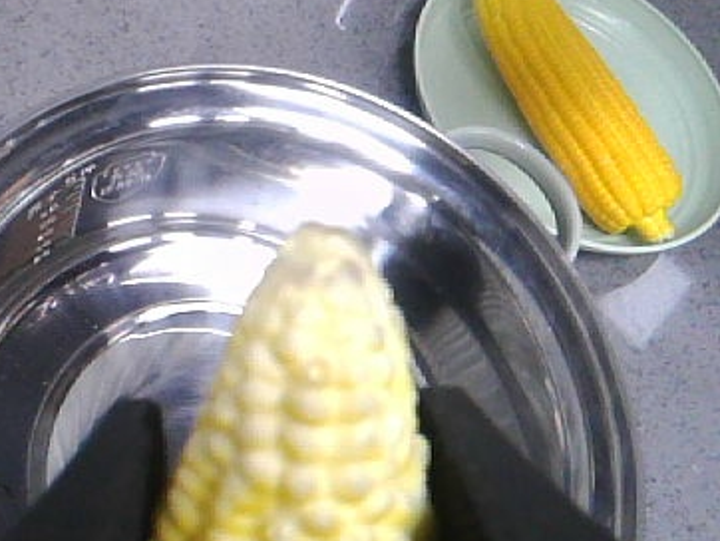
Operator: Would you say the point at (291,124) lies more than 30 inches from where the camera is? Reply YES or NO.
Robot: NO
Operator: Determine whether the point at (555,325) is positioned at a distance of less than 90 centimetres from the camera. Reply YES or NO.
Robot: YES
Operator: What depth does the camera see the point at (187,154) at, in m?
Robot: The point at (187,154) sits about 0.345 metres away.
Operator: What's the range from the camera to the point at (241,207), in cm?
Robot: It's 37.5 centimetres away.
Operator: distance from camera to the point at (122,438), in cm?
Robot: Estimated at 10.3 centimetres.
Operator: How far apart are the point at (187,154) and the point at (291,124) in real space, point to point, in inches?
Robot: About 1.5 inches, straight-line.
